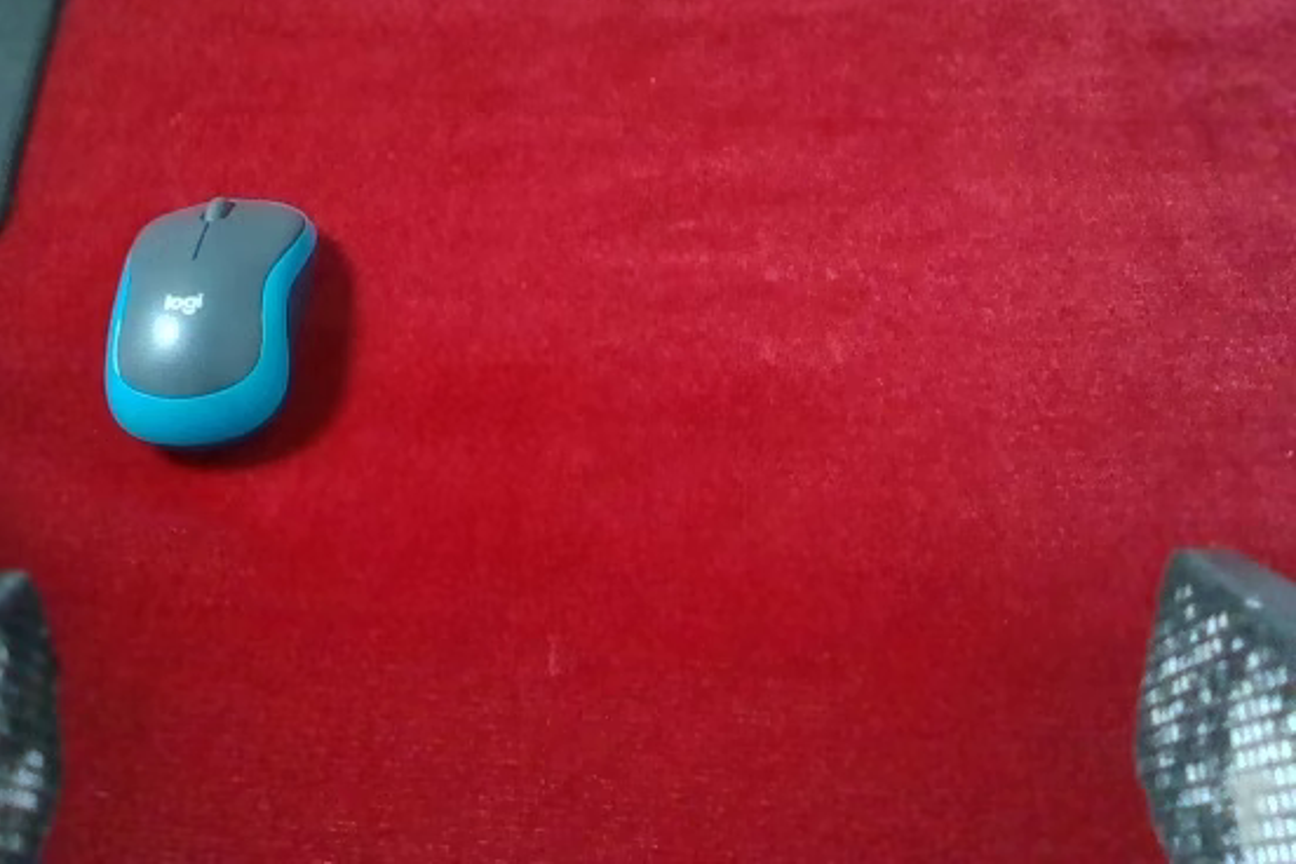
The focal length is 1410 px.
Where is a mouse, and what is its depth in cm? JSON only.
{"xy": [212, 287], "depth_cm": 42.2}
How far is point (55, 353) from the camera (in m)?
0.460
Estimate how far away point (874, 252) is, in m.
0.451
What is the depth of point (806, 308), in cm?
44.0
